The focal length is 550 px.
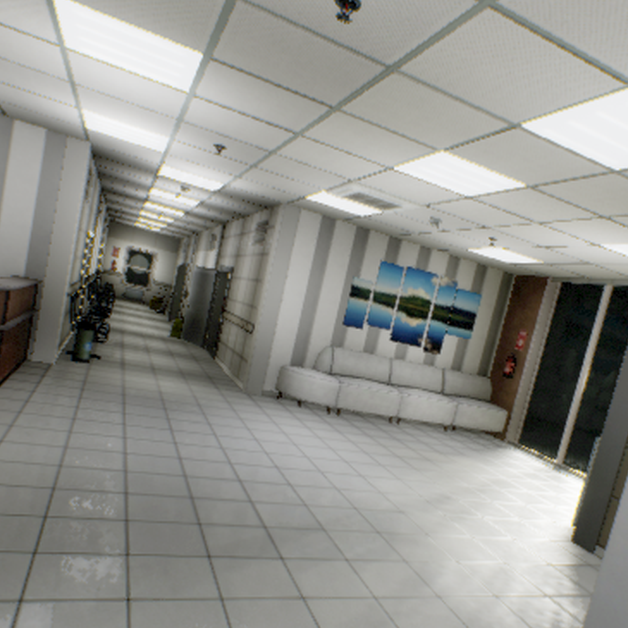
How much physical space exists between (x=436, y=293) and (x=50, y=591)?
890cm

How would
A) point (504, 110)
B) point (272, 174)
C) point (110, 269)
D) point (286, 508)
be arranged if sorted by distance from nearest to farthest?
point (504, 110) → point (286, 508) → point (272, 174) → point (110, 269)

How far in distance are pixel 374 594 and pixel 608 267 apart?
661cm

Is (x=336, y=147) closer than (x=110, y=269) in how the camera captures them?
Yes

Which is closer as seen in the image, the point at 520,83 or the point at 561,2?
the point at 561,2

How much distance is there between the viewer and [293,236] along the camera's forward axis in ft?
31.8

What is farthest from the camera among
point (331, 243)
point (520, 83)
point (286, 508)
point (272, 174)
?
point (331, 243)

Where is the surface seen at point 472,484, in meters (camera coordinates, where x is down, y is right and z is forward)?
(2.18, 2.03, 6.65)

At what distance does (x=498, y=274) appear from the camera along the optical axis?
1109 cm

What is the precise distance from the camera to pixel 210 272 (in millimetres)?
14794

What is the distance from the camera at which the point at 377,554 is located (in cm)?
402

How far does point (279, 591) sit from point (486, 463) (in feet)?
18.4

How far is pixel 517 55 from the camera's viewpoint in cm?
306

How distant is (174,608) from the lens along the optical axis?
287 centimetres

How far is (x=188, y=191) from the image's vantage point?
1106 centimetres

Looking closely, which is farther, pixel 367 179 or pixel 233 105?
pixel 367 179

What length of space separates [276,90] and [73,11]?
141 cm

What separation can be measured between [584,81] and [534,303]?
7.99 metres

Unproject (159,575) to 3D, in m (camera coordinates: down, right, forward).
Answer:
(1.56, -0.91, 3.18)

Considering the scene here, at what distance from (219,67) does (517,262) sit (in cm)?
678

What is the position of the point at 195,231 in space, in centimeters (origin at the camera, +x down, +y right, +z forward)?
(-272, -399, 2004)

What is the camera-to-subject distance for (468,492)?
6229 mm

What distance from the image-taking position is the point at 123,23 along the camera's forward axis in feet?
13.5
